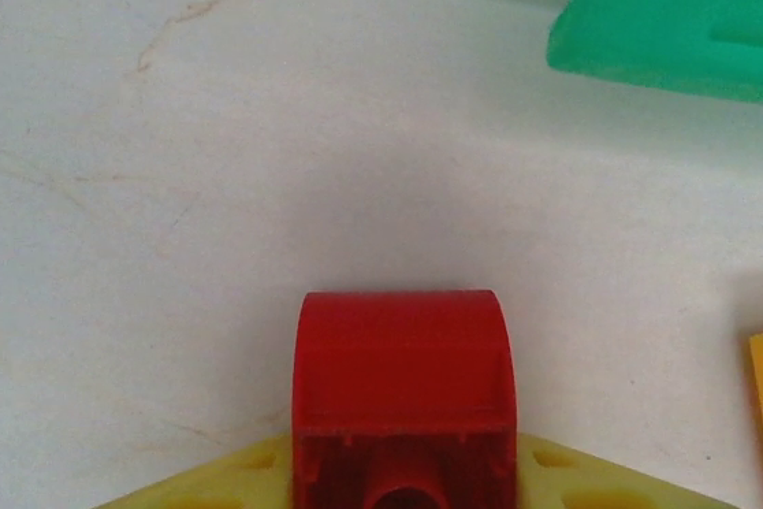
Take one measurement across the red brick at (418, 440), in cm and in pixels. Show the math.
True span: about 3.1 cm
Edge pixels: (293, 440), (516, 440)
Span in the image = 516 - 293 = 223 px
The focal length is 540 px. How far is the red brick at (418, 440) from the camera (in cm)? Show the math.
Depth = focal length * true span / span in the image = 540 * 3.1 / 223 = 7.5 cm
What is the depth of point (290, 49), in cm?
9.2
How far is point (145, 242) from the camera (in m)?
0.094
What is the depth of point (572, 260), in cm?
9.9
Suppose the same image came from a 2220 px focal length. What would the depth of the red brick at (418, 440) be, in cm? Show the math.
Depth = focal length * true span / span in the image = 2220 * 3.1 / 223 = 30.9 cm
